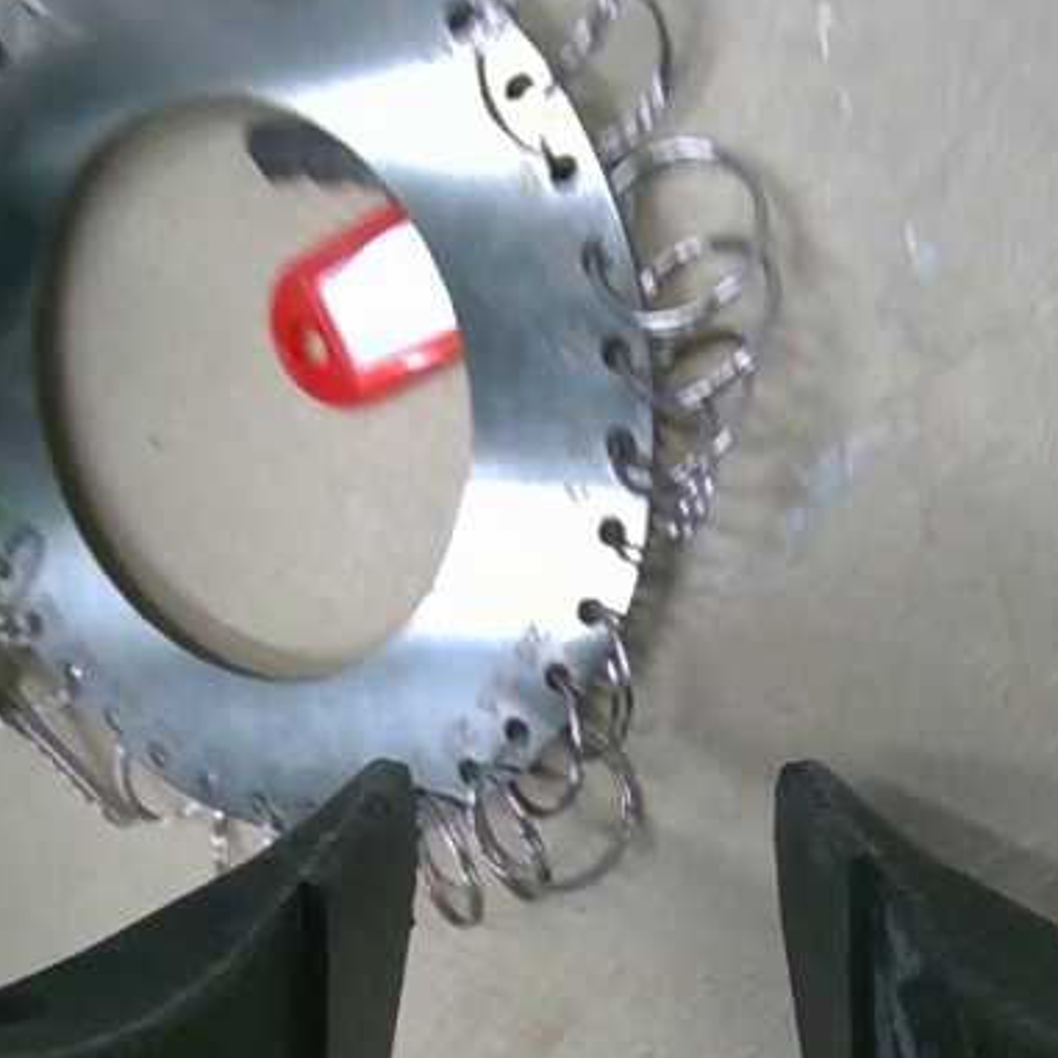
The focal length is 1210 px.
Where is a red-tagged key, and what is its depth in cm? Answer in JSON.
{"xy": [362, 315], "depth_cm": 16.8}
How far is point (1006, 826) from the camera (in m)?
0.149
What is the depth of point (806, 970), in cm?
12.6
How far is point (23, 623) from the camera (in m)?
0.215
